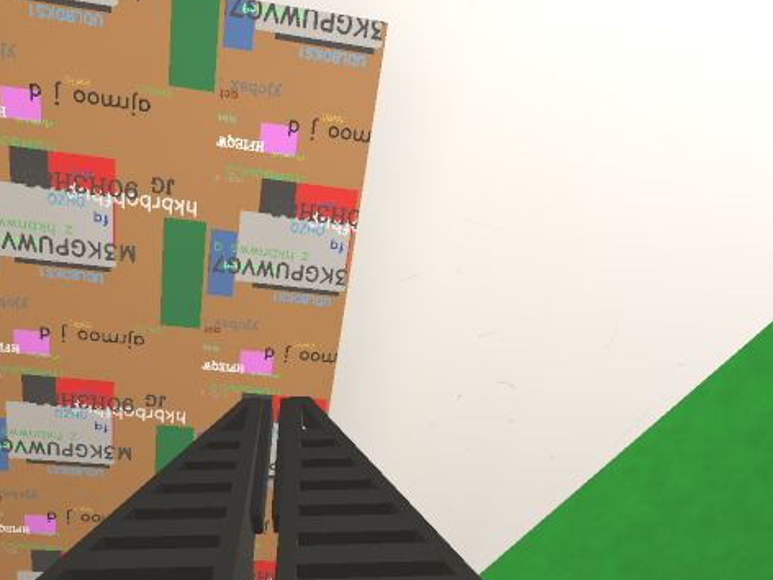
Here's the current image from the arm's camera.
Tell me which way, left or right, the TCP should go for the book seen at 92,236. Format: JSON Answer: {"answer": "left"}
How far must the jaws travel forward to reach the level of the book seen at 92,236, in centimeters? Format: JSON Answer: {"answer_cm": 6.6}
